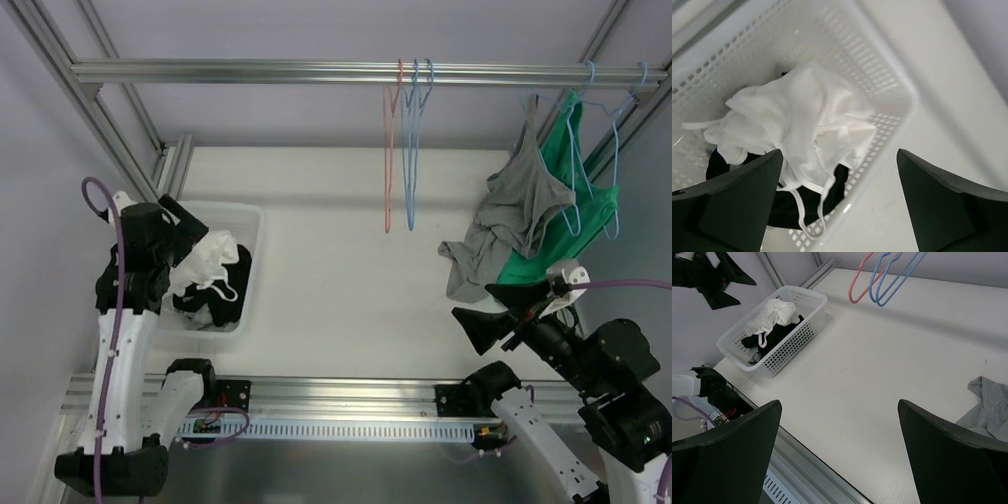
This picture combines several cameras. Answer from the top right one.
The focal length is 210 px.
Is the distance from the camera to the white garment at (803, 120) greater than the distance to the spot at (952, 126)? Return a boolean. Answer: false
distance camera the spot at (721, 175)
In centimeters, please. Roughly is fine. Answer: Depth: 10 centimeters.
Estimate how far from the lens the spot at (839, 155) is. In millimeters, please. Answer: Estimated at 240 millimeters.
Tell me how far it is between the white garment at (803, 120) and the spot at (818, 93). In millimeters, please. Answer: roughly 34 millimeters
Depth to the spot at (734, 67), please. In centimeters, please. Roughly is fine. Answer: Its depth is about 28 centimeters.
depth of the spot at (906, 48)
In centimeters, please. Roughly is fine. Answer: Depth: 46 centimeters.
